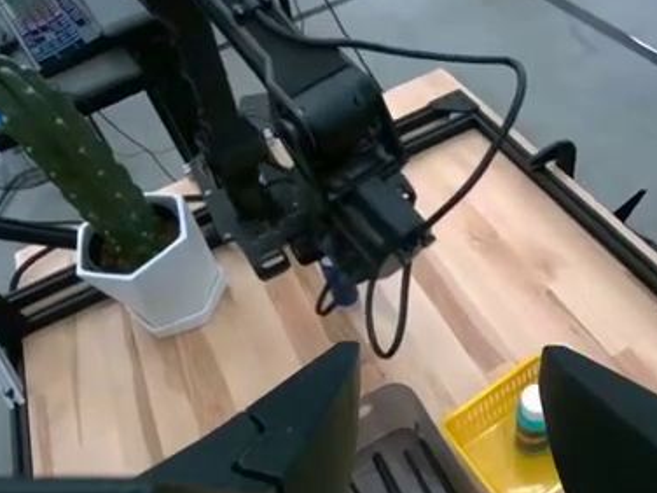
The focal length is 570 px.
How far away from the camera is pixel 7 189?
2.44 meters

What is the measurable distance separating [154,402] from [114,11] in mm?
818

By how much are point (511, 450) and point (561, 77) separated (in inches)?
86.92

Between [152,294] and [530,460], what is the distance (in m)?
0.46

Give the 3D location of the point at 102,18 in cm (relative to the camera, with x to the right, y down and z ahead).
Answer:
(-42.7, -43.6, 116.1)

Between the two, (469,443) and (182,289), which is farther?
(182,289)

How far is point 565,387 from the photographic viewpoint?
8.6 centimetres

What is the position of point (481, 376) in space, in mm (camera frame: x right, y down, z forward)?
(171, 145, 613)

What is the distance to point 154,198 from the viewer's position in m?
0.72

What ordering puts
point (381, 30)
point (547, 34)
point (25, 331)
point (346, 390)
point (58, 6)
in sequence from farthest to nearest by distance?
point (381, 30), point (547, 34), point (58, 6), point (25, 331), point (346, 390)

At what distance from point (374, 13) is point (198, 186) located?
2.46 m

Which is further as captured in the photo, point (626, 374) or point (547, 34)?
point (547, 34)

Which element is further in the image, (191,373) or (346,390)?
(191,373)

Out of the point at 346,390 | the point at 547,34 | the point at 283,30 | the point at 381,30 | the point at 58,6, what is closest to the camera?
the point at 346,390

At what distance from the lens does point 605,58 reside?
7.822 feet

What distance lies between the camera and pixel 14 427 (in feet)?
2.37

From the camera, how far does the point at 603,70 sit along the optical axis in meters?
2.33

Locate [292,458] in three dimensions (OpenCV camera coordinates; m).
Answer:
(-0.004, 0.024, 0.064)

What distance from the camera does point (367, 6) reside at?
10.257 feet

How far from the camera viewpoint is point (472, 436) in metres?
0.56

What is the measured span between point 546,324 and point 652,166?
160.6 centimetres

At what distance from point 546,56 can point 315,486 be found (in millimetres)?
2760

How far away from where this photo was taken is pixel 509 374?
1.792 feet
